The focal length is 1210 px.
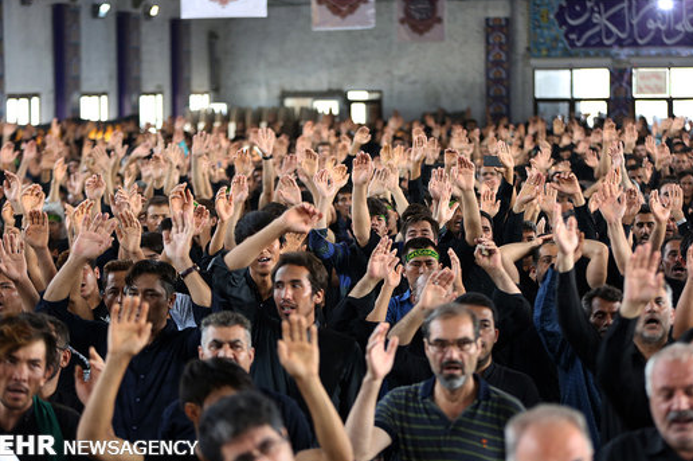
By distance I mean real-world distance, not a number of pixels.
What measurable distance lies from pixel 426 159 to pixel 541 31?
15286mm

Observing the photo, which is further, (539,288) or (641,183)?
(641,183)

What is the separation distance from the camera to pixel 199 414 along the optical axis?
12.1 feet

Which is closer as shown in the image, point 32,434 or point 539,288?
point 32,434

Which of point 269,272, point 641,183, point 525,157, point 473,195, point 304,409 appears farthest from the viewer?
point 525,157

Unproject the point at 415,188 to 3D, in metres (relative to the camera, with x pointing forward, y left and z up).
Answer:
(10.74, -0.61, 0.37)

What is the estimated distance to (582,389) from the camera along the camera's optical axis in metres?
5.20

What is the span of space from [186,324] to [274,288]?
3.27ft

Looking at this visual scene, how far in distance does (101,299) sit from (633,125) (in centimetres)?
1086

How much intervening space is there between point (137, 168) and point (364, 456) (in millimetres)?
9736

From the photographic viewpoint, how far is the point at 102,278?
6655 millimetres

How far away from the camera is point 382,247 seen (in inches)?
214

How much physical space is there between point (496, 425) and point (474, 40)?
24224mm

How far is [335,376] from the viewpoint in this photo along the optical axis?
15.7 feet

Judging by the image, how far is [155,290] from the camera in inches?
196

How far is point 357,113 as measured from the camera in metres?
28.6

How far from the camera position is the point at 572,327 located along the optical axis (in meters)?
4.76

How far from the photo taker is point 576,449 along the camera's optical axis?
2.95 metres

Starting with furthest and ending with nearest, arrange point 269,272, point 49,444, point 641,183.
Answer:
point 641,183 > point 269,272 > point 49,444

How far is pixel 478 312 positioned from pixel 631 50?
2250cm

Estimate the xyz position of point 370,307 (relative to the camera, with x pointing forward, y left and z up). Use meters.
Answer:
(5.54, -0.11, -0.35)

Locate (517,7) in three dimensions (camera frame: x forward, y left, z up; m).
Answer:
(27.07, -3.83, 4.98)

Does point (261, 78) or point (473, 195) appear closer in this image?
point (473, 195)
